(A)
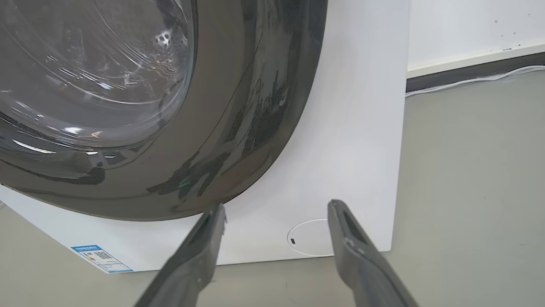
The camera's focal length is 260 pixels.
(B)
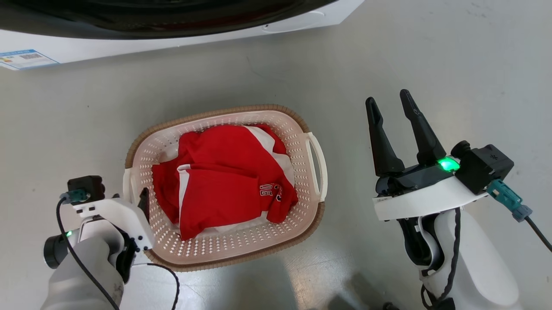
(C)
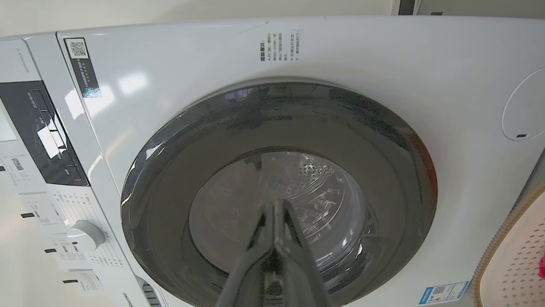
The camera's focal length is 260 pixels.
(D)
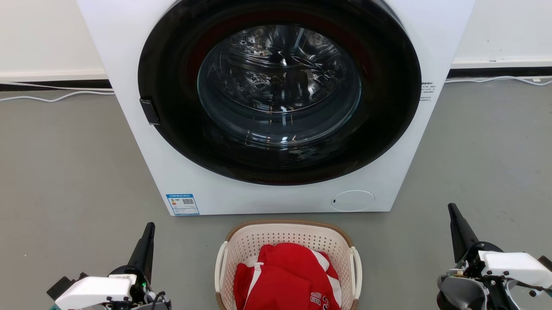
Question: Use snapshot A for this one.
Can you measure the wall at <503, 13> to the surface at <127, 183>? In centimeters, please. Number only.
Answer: 94.9

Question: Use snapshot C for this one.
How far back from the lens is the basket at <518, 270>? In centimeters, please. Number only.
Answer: 32.8

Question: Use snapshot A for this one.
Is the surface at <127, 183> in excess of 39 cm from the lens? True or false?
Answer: false

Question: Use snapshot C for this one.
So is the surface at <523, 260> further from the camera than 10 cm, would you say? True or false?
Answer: true

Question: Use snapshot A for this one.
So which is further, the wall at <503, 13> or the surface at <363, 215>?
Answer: wall at <503, 13>

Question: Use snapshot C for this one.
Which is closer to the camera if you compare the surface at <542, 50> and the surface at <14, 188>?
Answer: surface at <542, 50>

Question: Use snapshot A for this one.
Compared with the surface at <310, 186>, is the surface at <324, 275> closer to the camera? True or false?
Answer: false

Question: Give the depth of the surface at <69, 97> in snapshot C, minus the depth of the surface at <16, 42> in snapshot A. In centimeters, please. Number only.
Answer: 5.5

